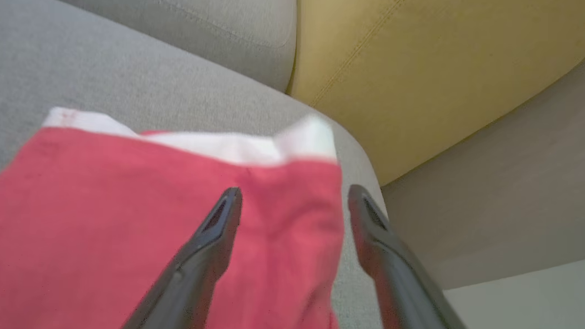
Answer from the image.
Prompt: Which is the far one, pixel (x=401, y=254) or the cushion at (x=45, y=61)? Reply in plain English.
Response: The cushion at (x=45, y=61) is farther.

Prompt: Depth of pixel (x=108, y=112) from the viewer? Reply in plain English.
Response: The depth is 18.3 centimeters.

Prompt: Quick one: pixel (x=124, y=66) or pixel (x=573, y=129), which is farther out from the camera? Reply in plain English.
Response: It's pixel (x=573, y=129).

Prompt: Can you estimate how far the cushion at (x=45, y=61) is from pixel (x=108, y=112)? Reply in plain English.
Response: My estimate is 5.6 centimeters.

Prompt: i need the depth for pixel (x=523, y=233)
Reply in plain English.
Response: It's roughly 38.6 centimeters from the lens.

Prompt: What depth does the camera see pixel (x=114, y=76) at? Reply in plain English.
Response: Somewhere near 20.4 centimeters.

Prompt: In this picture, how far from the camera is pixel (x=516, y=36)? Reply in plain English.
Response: About 32.4 centimeters.

